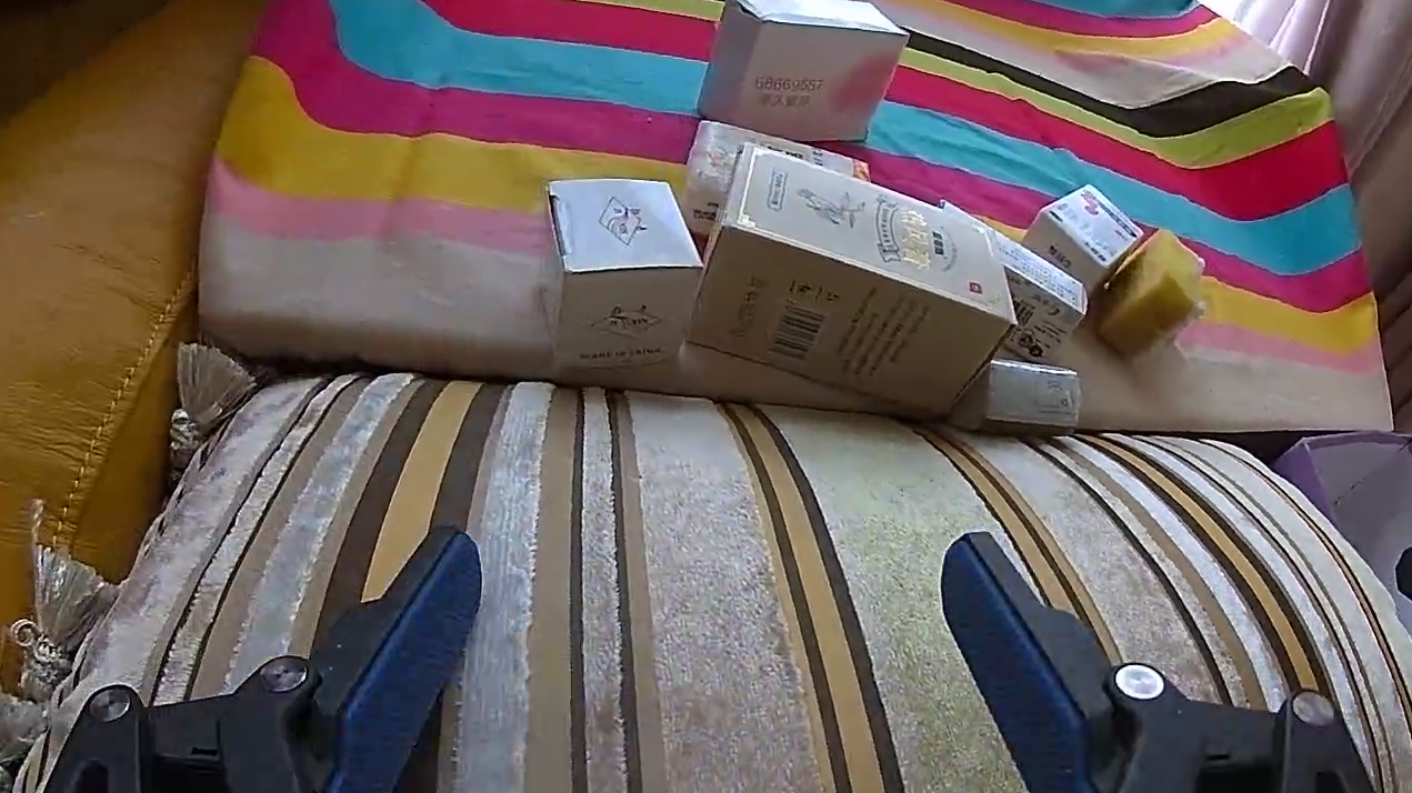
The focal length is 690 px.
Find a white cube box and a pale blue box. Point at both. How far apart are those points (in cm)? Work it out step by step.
White cube box: at (621, 271), depth ~ 18.2 cm
Pale blue box: at (801, 66), depth ~ 28.8 cm
Difference across the image ~ 12.5 cm
Depth difference = 28.8 - 18.2 = 10.6 cm
Total distance = sqrt(difference across the image**2 + depth difference**2) = sqrt(12.5**2 + 10.6**2) = 16.4 cm
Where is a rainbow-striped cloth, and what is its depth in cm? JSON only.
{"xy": [521, 49], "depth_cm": 32.6}
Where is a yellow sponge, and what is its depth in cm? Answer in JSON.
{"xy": [1148, 291], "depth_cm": 26.0}
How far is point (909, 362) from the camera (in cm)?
21.4
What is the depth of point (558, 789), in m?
0.090
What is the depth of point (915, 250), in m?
0.204
